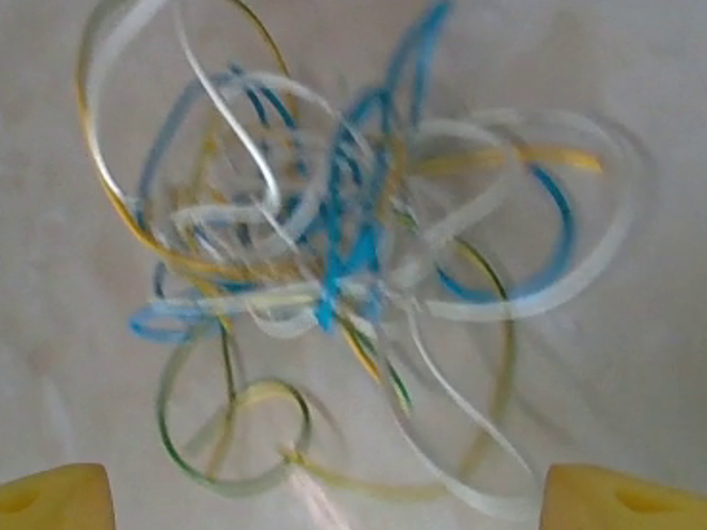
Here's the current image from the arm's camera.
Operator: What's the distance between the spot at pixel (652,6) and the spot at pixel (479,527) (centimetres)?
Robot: approx 12.1 centimetres
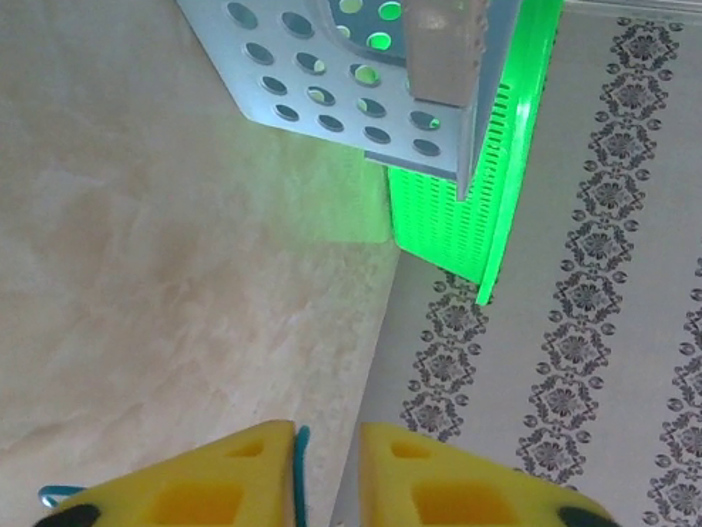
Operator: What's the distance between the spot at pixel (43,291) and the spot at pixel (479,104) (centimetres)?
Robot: approx 14.5 centimetres
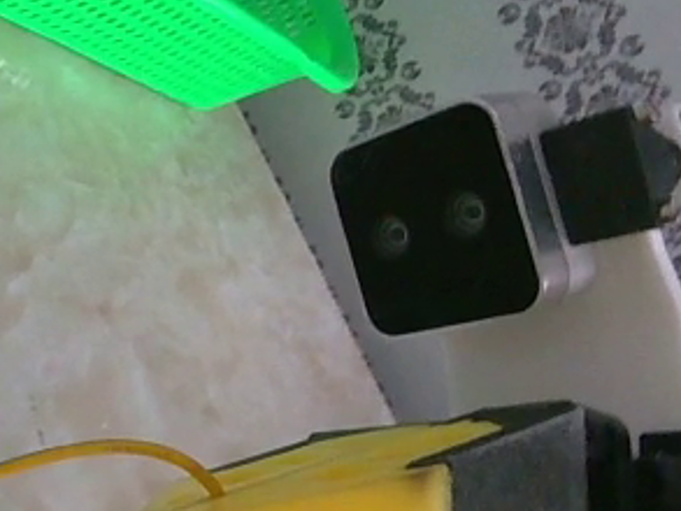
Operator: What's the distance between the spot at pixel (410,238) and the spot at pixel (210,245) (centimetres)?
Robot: approx 34.6 centimetres
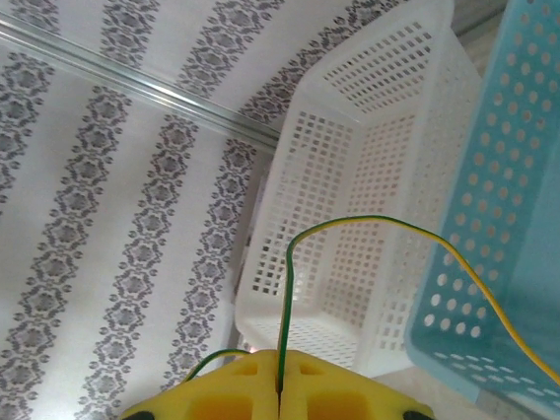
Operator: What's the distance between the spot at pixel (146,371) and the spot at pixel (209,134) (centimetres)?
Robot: approx 47.5 centimetres
